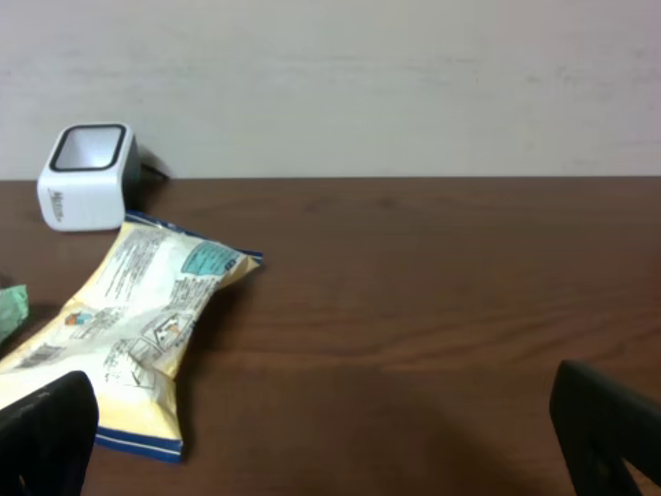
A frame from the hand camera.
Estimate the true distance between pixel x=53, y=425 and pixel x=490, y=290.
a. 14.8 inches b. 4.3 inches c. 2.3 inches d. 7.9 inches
a
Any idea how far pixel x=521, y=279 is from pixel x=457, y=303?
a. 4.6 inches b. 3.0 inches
b
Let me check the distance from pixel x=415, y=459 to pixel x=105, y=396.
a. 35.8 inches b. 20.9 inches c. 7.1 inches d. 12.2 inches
c
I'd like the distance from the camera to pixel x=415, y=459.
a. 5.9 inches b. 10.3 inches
b
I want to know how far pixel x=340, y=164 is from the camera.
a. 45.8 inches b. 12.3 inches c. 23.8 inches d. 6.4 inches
c
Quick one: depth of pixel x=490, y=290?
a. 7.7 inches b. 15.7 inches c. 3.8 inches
b
